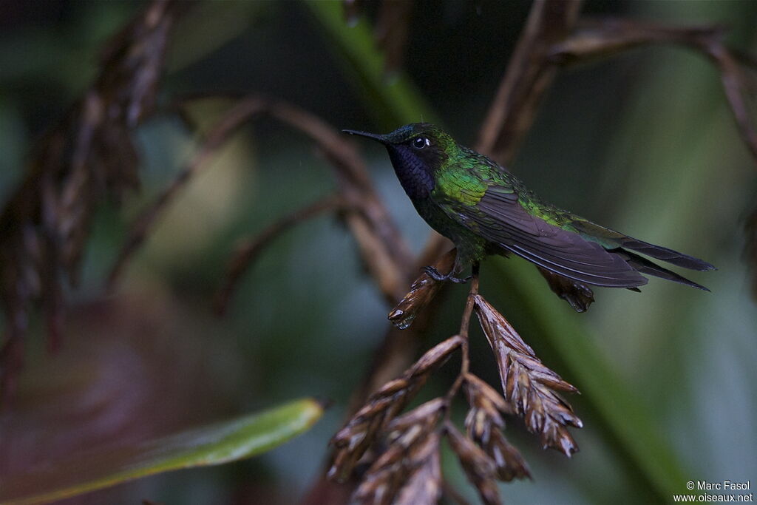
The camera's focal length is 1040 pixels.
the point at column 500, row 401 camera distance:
11 inches.
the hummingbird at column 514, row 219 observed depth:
12 inches.
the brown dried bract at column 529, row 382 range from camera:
11 inches.
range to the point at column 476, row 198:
12 inches.
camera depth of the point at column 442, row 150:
12 inches.
